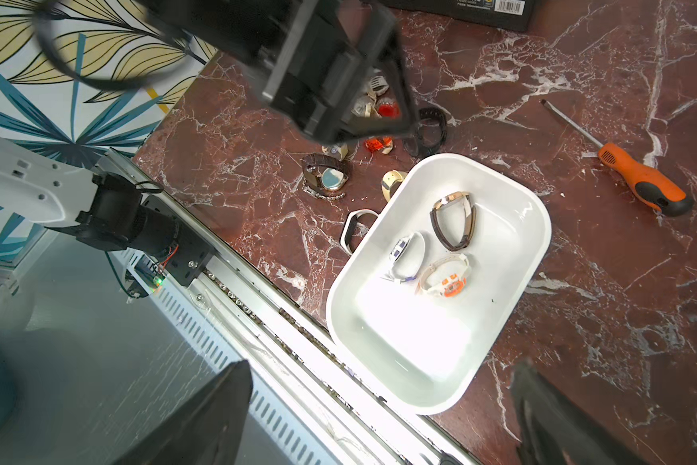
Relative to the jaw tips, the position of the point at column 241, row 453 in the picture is lower.
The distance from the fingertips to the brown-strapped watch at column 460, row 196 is 275 millimeters.
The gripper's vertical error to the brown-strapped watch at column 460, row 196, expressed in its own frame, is 36 millimeters down.
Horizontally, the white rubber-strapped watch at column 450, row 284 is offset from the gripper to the right.
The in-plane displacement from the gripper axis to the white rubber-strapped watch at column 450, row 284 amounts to 84 millimeters right and 109 millimeters down.
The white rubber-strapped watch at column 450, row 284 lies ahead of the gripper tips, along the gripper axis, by 184 millimeters.
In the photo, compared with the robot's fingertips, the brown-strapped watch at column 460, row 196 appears higher.
